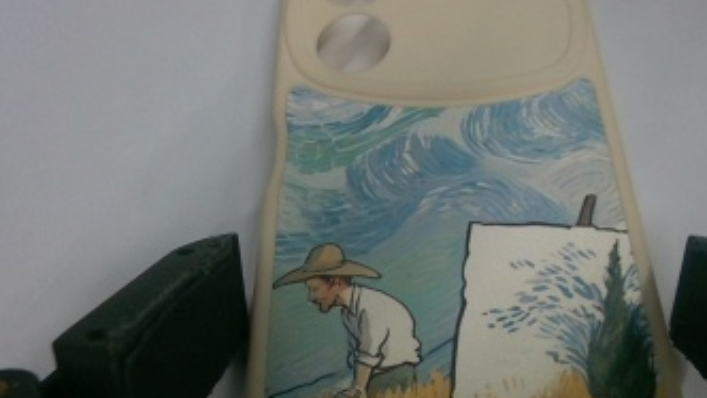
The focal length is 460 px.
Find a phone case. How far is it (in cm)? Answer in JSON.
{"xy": [463, 356], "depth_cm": 8.7}
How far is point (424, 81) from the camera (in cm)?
11.3
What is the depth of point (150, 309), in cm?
6.2
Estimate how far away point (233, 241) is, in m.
0.08
